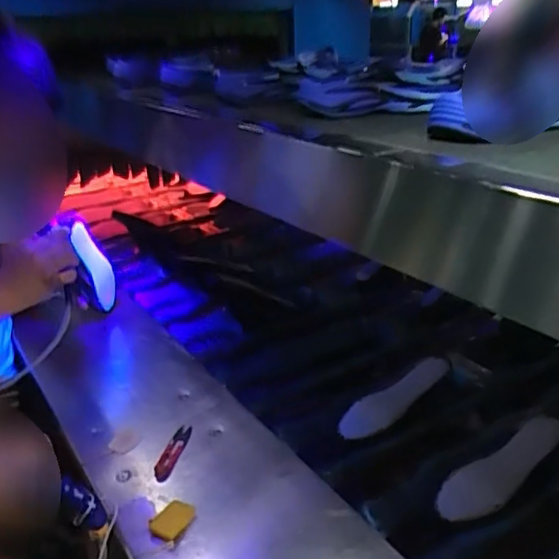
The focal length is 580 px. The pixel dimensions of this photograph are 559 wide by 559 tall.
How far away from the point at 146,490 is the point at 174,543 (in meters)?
0.101

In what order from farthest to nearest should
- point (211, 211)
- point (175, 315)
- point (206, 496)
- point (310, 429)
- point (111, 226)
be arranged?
point (211, 211), point (111, 226), point (175, 315), point (310, 429), point (206, 496)

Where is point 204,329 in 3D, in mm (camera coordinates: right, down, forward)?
(-155, 103, 1204)

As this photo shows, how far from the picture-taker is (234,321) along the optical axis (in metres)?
1.238

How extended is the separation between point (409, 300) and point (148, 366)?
53.1cm

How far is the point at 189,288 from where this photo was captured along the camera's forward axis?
1297 mm

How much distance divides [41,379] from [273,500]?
19.10 inches

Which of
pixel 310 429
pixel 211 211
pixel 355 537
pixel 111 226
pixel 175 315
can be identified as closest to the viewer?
pixel 355 537

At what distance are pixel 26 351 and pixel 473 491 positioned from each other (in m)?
0.832

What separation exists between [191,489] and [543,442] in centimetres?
46.0

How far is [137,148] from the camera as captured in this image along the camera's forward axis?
3.389ft

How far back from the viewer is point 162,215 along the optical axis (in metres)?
1.891

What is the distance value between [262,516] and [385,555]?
0.500 feet

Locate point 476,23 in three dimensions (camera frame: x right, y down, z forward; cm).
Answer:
(49.9, -64.9, 148.4)

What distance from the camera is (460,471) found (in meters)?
0.757

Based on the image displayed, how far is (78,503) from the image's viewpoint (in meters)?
0.657

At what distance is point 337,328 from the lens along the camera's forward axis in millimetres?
1157

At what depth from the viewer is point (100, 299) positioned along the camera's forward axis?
1124 millimetres

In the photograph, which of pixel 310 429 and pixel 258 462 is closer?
pixel 258 462

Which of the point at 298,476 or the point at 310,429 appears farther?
the point at 310,429

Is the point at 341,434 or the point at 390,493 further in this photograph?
the point at 341,434

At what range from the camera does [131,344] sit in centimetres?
108.8

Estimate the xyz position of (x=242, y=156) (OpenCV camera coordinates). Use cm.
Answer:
(-4.9, -16.1, 76.6)
